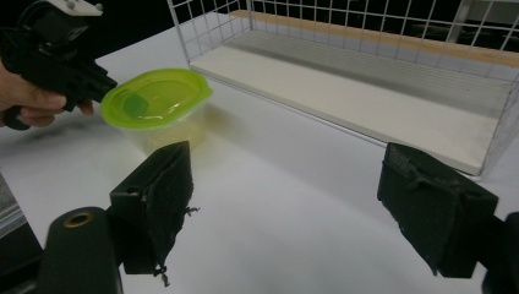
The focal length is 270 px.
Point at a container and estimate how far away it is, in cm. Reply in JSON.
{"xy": [152, 107], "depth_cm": 29.0}
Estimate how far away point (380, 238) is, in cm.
19.9
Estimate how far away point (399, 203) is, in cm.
8.6
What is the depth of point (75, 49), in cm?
29.7
